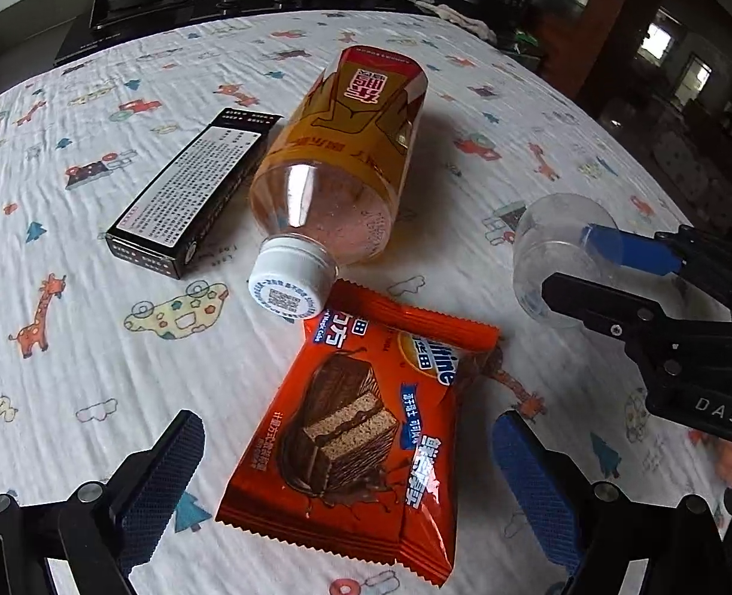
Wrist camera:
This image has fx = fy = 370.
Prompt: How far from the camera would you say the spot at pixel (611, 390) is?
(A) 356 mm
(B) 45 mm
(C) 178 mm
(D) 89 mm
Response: C

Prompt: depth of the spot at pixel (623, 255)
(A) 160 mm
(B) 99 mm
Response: A

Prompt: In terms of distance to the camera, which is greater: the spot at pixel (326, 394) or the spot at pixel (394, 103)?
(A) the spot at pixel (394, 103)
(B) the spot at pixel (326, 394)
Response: A

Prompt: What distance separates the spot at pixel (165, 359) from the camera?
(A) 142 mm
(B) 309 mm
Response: A

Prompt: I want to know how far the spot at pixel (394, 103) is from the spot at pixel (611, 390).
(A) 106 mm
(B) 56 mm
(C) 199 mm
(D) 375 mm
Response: C

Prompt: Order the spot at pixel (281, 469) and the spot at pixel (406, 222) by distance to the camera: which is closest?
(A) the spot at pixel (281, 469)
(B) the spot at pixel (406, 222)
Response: A

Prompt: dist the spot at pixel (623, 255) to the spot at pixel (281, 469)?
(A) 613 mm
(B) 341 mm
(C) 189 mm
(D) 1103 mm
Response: C

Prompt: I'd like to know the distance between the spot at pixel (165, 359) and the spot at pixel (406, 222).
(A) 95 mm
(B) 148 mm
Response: B

